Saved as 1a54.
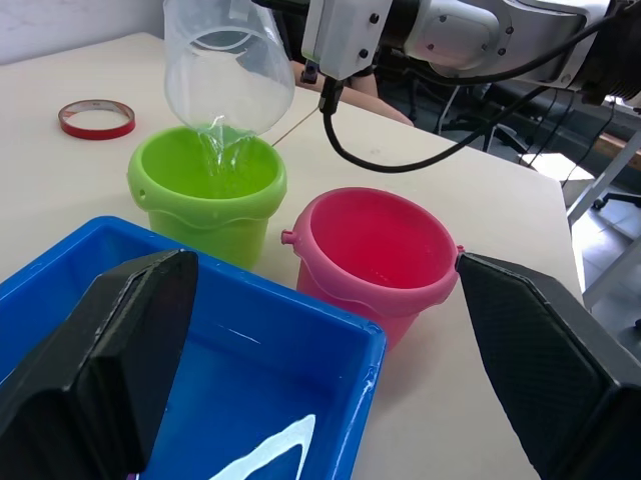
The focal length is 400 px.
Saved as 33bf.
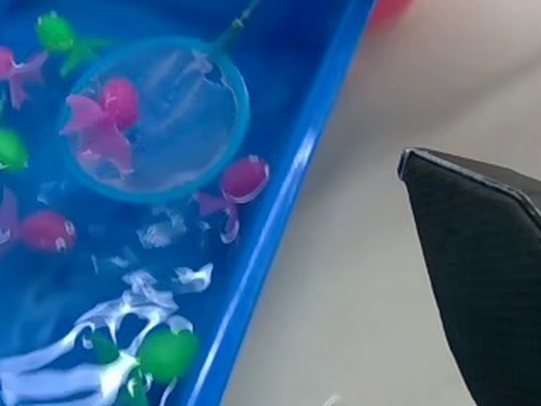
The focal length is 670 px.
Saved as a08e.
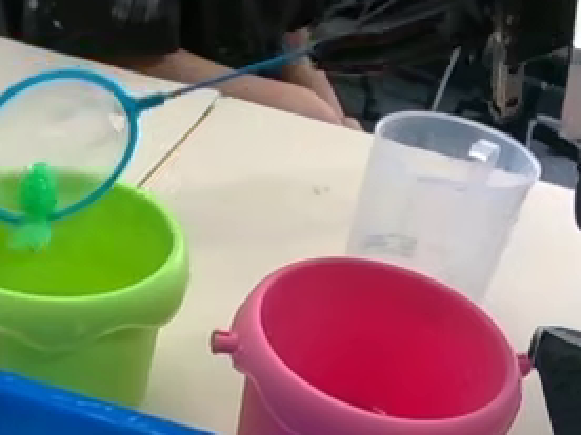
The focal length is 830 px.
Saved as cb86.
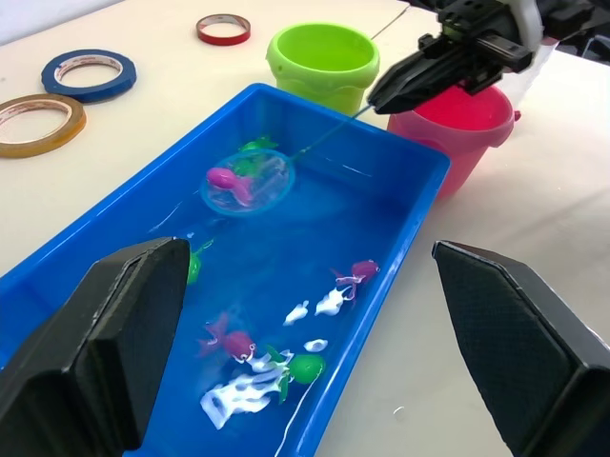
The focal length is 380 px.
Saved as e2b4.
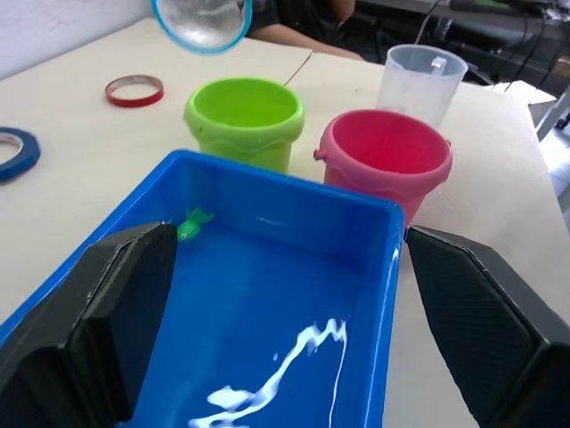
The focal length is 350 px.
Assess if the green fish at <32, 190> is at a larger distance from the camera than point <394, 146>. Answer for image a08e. Nope.
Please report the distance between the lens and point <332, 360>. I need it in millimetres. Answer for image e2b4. 238 millimeters.
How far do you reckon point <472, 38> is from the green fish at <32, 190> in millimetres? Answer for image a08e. 195 millimeters.
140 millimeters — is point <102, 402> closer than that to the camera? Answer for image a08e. Nope.
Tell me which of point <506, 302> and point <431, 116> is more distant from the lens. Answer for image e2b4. Point <431, 116>.
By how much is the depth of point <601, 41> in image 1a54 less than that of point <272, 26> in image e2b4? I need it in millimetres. 612 millimeters.
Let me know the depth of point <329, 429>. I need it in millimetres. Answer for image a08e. 286 millimeters.
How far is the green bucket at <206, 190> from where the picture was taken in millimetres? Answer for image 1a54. 351 millimeters.
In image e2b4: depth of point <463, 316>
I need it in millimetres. 72 millimeters.
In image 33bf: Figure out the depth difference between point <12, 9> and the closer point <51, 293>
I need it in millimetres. 76 millimeters.
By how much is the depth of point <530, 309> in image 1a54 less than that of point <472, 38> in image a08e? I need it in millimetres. 281 millimeters.
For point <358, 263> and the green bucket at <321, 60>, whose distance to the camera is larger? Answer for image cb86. The green bucket at <321, 60>.
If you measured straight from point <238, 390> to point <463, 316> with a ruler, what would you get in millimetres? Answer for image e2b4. 187 millimeters.
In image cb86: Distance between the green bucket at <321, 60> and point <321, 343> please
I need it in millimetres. 331 millimeters.
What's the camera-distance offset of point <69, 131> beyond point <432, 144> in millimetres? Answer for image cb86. 92 millimeters.
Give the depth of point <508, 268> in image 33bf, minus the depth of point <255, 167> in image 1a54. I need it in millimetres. -273 millimeters.
